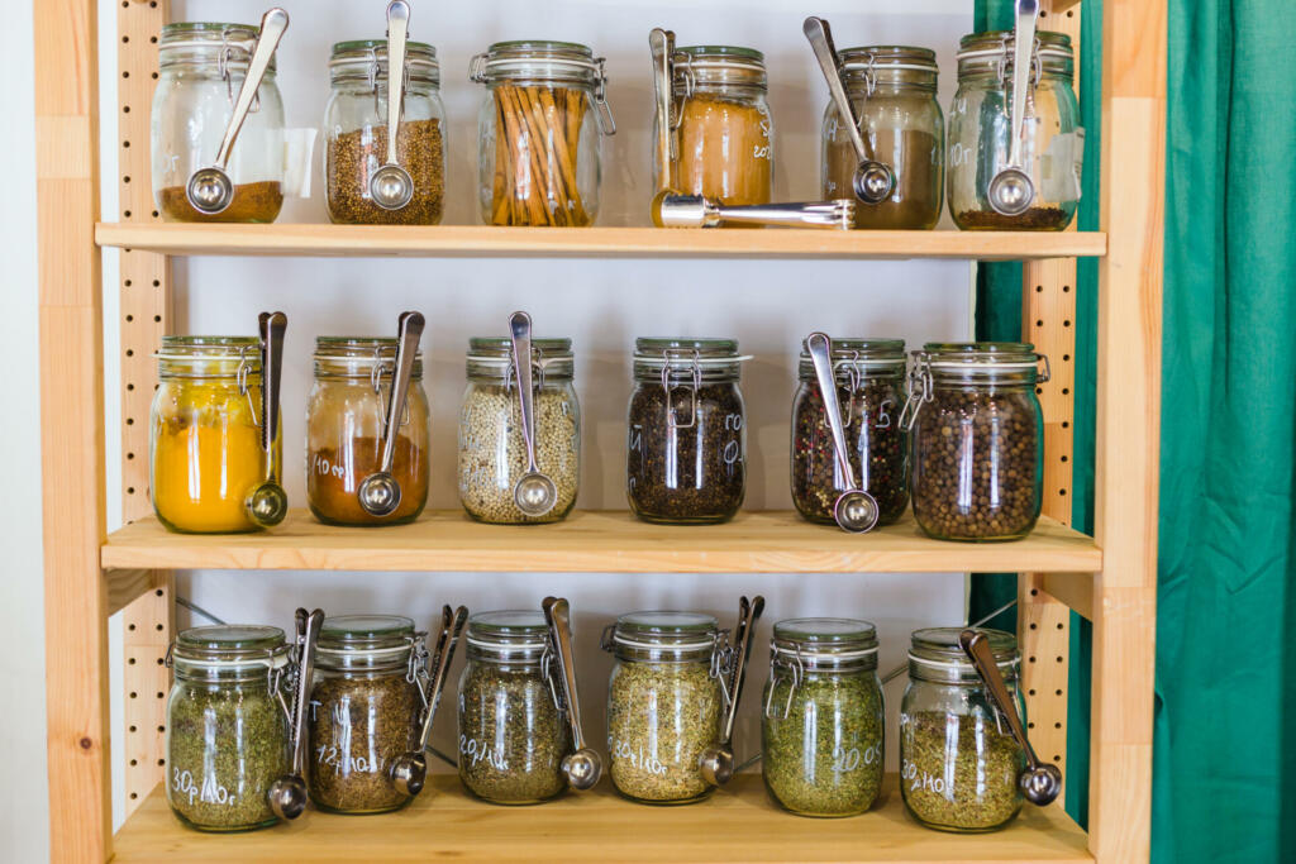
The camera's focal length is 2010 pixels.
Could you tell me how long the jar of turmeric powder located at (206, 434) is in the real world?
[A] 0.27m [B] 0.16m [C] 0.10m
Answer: B
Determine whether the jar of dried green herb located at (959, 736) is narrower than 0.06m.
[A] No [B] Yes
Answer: A
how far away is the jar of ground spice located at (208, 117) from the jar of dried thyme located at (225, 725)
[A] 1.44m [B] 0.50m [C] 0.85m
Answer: B
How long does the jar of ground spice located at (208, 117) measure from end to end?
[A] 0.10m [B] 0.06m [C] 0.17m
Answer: C
